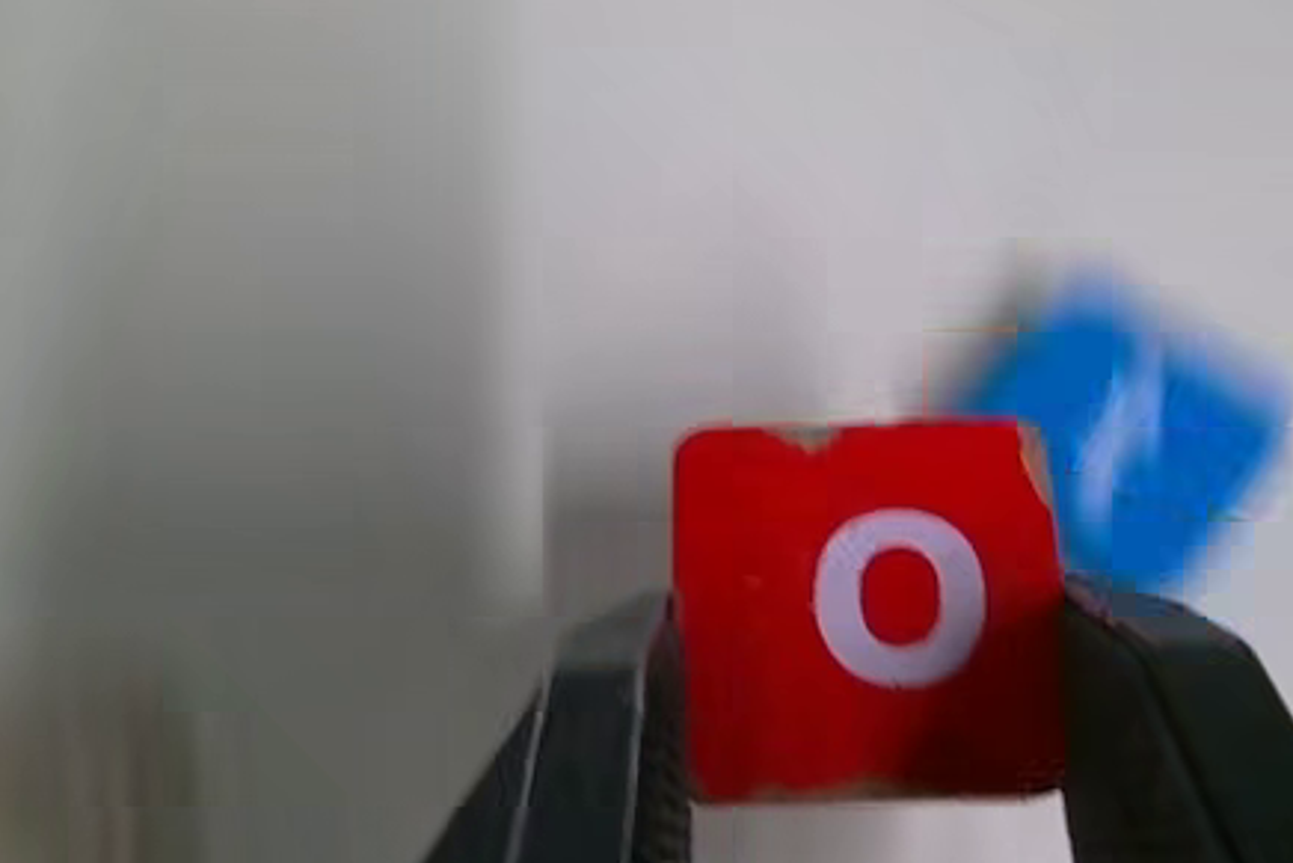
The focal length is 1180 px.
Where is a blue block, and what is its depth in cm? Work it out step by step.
Pixel: (1158, 422)
Edges: (1010, 345), (1232, 514)
Apparent size = √((1232 - 1010)² + (514 - 345)²) = 279 px
Physical size ≈ 3.4 cm
Distance from the camera = focal length × physical size / apparent size = 1180 × 3.4 / 279 = 14.4 cm
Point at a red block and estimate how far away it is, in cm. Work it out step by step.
Pixel: (867, 576)
Edges: (863, 429), (873, 797)
Apparent size = √((873 - 863)² + (797 - 429)²) = 368 px
Physical size ≈ 3.1 cm
Distance from the camera = focal length × physical size / apparent size = 1180 × 3.1 / 368 = 9.9 cm
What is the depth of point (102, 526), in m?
0.141
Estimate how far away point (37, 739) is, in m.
0.129
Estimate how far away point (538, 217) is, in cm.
16.1
